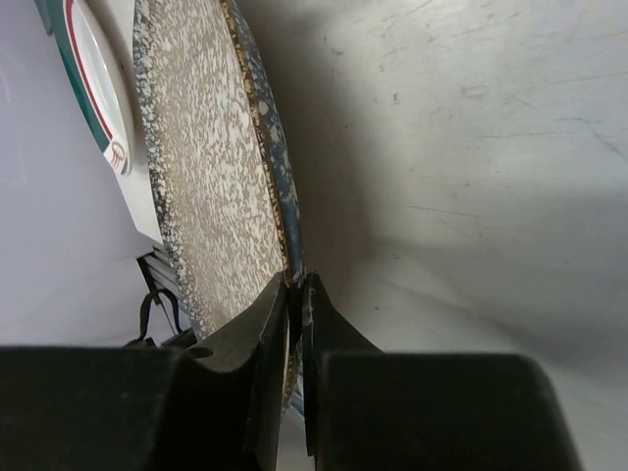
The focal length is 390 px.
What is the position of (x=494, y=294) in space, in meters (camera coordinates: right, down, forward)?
(0.063, 0.019, 0.134)

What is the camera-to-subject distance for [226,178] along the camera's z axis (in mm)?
204

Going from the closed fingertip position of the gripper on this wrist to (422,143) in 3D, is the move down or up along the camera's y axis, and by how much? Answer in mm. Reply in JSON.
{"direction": "up", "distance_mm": 51}

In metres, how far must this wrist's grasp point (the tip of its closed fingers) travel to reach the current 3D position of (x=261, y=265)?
0.043

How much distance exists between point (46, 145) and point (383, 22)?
634mm

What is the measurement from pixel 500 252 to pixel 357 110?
75 millimetres

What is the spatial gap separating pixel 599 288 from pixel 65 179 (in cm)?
69.8

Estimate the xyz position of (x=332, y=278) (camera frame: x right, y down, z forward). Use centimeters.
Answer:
(1.0, 2.1, 21.5)

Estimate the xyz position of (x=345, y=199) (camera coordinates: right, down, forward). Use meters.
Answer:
(0.015, -0.019, 0.179)

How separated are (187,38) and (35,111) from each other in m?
0.511

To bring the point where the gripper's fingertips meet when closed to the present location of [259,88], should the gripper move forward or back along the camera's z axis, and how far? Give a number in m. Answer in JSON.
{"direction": "back", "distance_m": 0.028}

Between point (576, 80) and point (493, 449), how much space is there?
9.7cm

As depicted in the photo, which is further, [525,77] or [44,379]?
[525,77]

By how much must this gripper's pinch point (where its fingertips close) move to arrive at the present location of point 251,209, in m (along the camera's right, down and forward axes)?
(-0.023, -0.032, 0.033)

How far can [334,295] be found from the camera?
0.220m

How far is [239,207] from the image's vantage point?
196 millimetres

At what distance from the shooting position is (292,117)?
186 mm

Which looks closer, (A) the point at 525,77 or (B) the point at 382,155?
(A) the point at 525,77

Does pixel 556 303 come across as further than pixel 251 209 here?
No

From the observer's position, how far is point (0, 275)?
0.575m

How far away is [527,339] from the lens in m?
0.130

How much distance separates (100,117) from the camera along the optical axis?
1.530 feet

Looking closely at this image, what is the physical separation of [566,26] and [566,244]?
0.056m

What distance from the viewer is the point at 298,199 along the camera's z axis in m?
0.210

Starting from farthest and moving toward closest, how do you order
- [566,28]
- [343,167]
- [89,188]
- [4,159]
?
1. [89,188]
2. [4,159]
3. [343,167]
4. [566,28]

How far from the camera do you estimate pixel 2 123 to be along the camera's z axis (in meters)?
0.549

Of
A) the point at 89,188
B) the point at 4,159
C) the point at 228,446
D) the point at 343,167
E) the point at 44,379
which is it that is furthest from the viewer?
the point at 89,188
